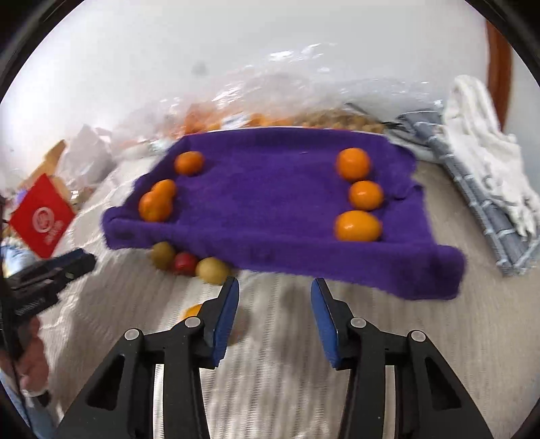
Please tell me the depth of point <319, 80> as seen from the camera.
=> 298 mm
how far away is point <218, 306> from point <138, 317>
=> 129 mm
does point <191, 191> sit further than 300 mm away from the lens
=> No
